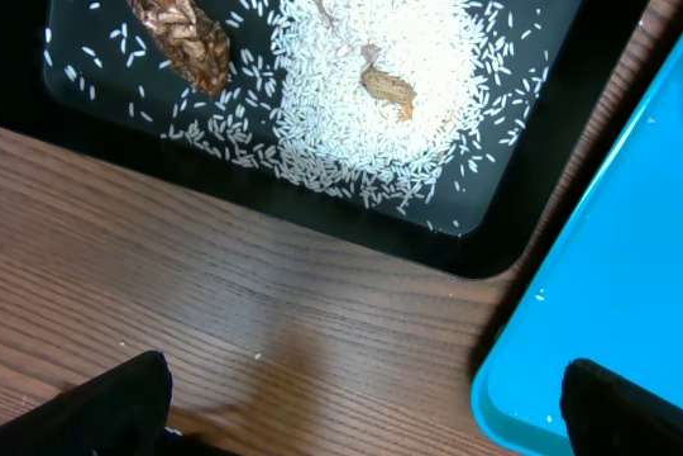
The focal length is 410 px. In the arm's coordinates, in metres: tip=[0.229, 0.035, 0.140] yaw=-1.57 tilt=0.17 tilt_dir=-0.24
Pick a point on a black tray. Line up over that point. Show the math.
Black tray: at (14, 96)
Going straight down, the gripper lands at: (357, 230)
Gap right in the picture ~ -0.162 m
Gap up in the picture ~ 0.063 m
Picture right, in the arm's axes = (cos(yaw), sin(yaw)) = (cos(-1.57), sin(-1.57)) = (0.001, -1.000)
Picture up, in the arm's axes = (-sin(yaw), cos(yaw)) = (1.000, 0.001)
Move = gap right * picture right + gap up * picture up = -0.162 * (0.001, -1.000) + 0.063 * (1.000, 0.001) = (0.063, 0.162) m
Goal = tip + move = (0.229, 0.035) + (0.063, 0.162) = (0.292, 0.197) m
Length of the move = sqrt(0.063**2 + 0.162**2) = 0.174 m
Lined up before the move (within 0.02 m)? 0.174 >= 0.02, so no
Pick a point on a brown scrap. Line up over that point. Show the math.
Brown scrap: at (387, 88)
Going straight down, the gripper lands at: (357, 230)
Gap right in the picture ~ 0.015 m
Gap up in the picture ~ 0.069 m
Picture right, in the arm's axes = (cos(yaw), sin(yaw)) = (cos(-1.57), sin(-1.57)) = (0.001, -1.000)
Picture up, in the arm's axes = (-sin(yaw), cos(yaw)) = (1.000, 0.001)
Move = gap right * picture right + gap up * picture up = 0.015 * (0.001, -1.000) + 0.069 * (1.000, 0.001) = (0.069, -0.015) m
Goal = tip + move = (0.229, 0.035) + (0.069, -0.015) = (0.298, 0.020) m
Length of the move = sqrt(0.069**2 + (-0.015)**2) = 0.071 m
Lined up before the move (within 0.02 m)? 0.071 >= 0.02, so no
